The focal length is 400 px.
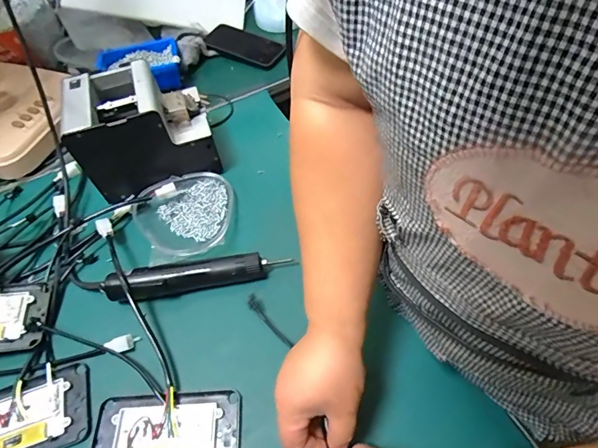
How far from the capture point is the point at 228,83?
763mm

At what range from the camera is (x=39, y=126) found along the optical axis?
2.184 feet

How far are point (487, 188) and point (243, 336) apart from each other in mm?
362

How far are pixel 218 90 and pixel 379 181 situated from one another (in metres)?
0.519

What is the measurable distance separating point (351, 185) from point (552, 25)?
0.640 feet

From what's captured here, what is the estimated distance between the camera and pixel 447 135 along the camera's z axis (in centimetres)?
20.1

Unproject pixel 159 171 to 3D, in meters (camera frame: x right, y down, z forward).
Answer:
(-0.204, -0.077, 0.579)

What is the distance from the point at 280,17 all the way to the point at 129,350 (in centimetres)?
76.6

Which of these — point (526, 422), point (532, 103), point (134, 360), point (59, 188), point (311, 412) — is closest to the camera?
point (532, 103)

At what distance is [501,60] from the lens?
0.544 ft

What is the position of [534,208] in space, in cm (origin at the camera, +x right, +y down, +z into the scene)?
(11.2, -0.7, 18.9)

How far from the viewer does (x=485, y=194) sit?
0.204m

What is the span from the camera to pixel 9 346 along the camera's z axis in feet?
1.575

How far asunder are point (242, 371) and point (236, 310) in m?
0.075

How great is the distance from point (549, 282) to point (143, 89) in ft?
1.747

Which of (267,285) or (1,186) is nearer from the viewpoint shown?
(267,285)

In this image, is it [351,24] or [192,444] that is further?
[192,444]

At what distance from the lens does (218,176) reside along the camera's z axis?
1.997 ft

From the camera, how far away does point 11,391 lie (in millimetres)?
463

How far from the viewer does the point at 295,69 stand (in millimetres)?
323

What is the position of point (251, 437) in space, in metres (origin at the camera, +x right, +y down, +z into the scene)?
(-0.051, 0.227, 0.422)

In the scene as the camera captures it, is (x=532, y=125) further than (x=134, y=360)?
No

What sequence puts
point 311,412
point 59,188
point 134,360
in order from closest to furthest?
point 311,412, point 134,360, point 59,188
